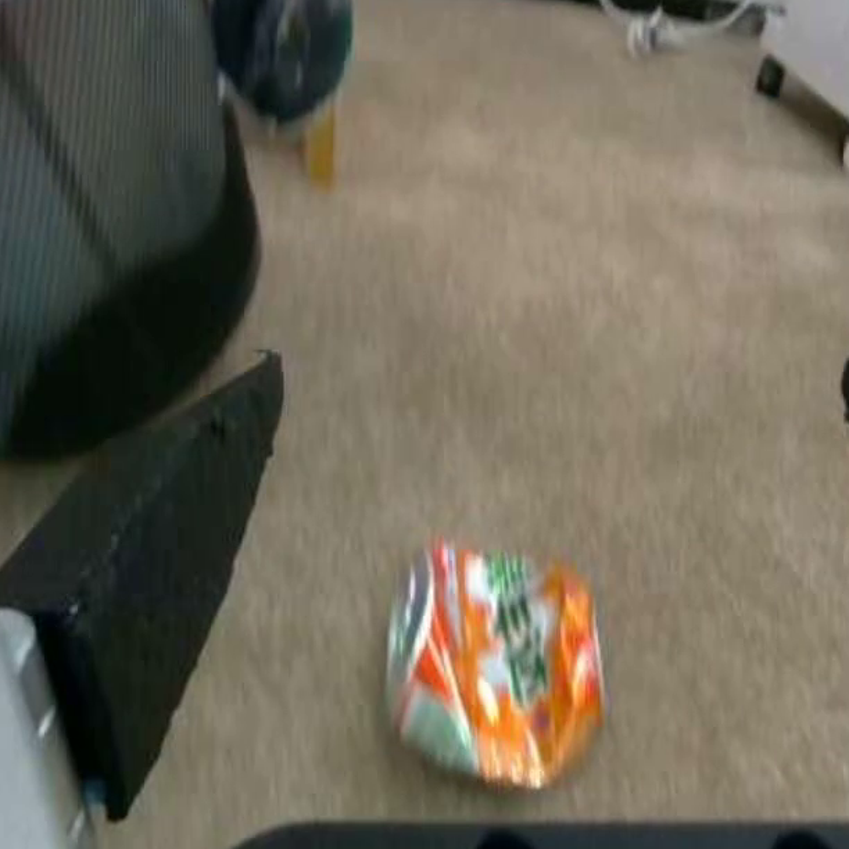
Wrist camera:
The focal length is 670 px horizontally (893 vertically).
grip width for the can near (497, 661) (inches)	4.1
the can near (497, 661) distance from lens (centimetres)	32.0
